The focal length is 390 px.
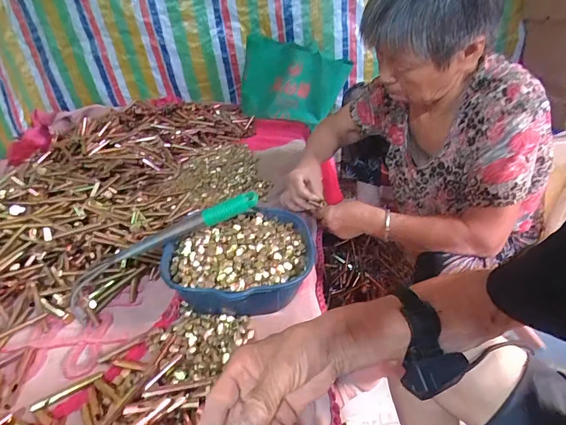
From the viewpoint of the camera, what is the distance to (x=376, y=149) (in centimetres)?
118.0

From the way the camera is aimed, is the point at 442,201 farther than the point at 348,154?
No

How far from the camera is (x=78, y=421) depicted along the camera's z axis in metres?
0.46

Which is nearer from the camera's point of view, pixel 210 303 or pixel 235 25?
pixel 210 303

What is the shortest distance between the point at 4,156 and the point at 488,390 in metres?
1.36

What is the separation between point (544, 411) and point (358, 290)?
681 millimetres

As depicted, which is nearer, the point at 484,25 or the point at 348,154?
the point at 484,25

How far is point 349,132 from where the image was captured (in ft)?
3.17

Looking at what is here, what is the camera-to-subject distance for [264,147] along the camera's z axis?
1195 millimetres

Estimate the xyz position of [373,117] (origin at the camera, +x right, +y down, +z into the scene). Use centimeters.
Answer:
(21.6, -22.5, 91.8)

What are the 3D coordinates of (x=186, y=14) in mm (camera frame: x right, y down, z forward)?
(-318, -653, 1276)

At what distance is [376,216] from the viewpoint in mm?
740

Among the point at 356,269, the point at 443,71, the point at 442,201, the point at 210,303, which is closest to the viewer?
the point at 210,303

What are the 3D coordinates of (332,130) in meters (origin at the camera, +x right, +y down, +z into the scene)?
(0.121, -0.197, 0.934)

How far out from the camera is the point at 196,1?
49.92 inches

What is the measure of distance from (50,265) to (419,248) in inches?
26.84

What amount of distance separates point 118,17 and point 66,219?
2.516 ft

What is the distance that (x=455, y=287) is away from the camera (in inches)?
16.66

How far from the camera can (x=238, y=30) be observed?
130.3 cm

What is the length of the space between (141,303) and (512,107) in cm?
68.9

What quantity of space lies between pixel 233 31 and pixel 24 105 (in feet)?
2.47

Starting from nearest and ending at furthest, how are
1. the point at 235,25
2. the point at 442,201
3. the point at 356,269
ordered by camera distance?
the point at 442,201, the point at 356,269, the point at 235,25

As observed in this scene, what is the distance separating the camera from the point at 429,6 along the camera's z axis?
554mm
